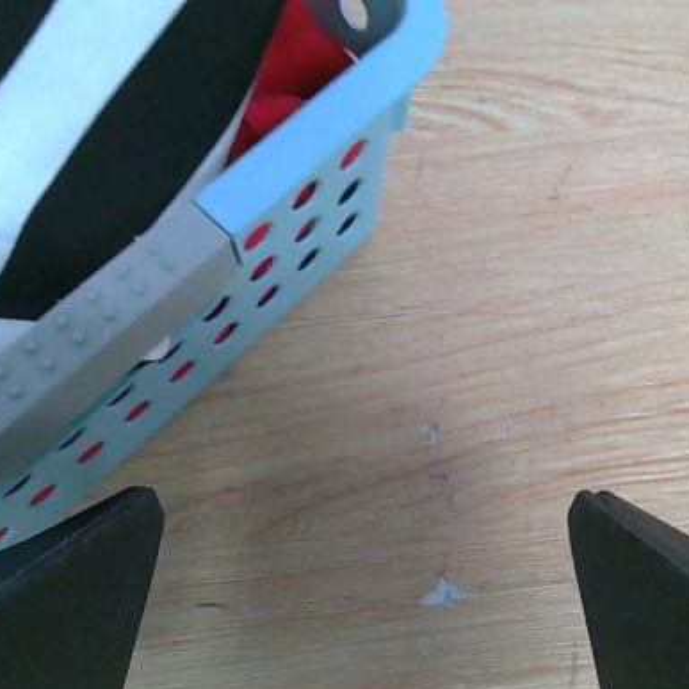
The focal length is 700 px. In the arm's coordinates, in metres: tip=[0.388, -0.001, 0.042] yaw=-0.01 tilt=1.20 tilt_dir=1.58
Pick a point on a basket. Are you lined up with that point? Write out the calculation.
Basket: pixel (20, 444)
Going straight down, the gripper lands at: (340, 543)
Error right in the picture ≈ -0.050 m
Error up in the picture ≈ 0.003 m
Picture right, in the arm's axes = (cos(yaw), sin(yaw)) = (cos(-0.01), sin(-0.01)) = (1.000, -0.010)
Picture up, in the arm's axes = (-sin(yaw), cos(yaw)) = (0.010, 1.000)
Move = error right × picture right + error up × picture up = -0.050 × (1.000, -0.010) + 0.003 × (0.010, 1.000) = (-0.050, 0.004) m
Target = tip + move = (0.388, -0.001) + (-0.050, 0.004) = (0.338, 0.003) m
Length of the move = √((-0.050)² + 0.004²) = 0.050 m
Lined up (within 0.02 m)? 0.050 ≥ 0.02, so no
